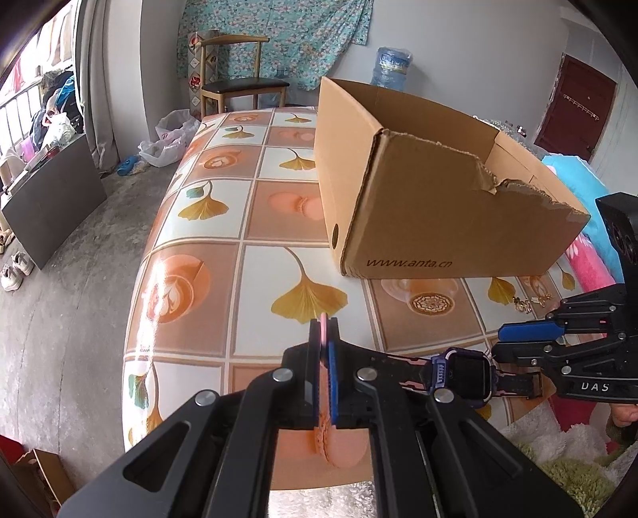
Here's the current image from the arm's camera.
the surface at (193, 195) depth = 22.0 cm
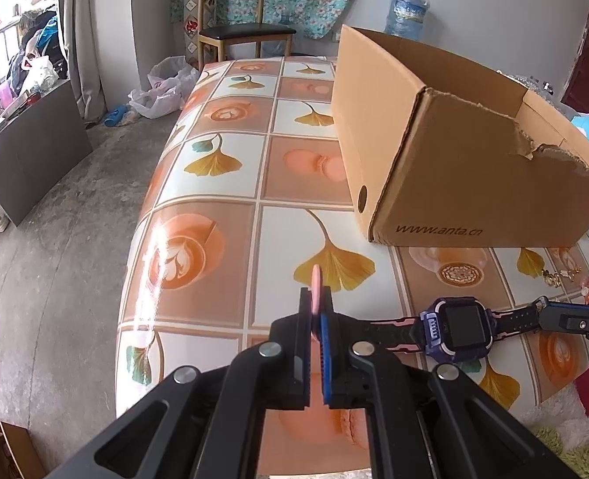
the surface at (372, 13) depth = 124.6 cm
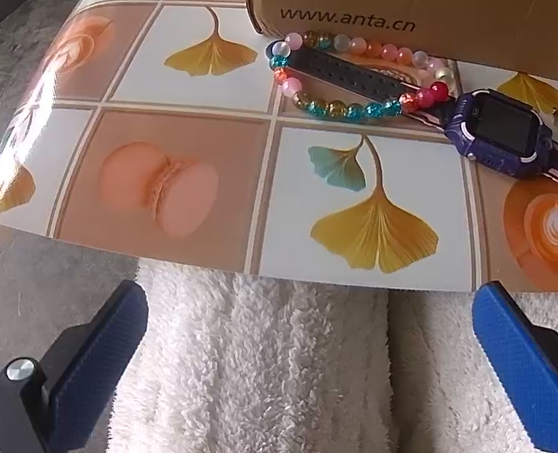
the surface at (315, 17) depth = 19.5 cm
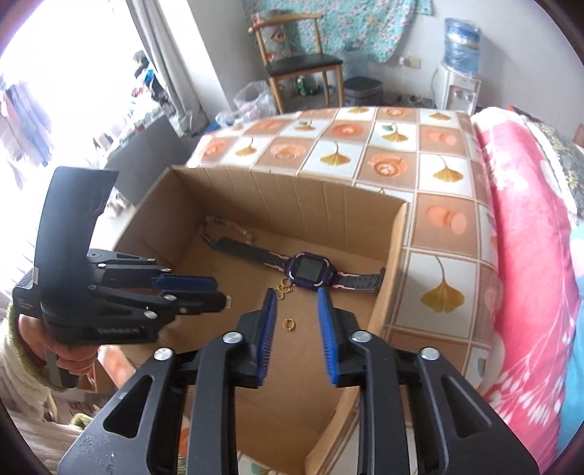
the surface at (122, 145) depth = 94.2 cm
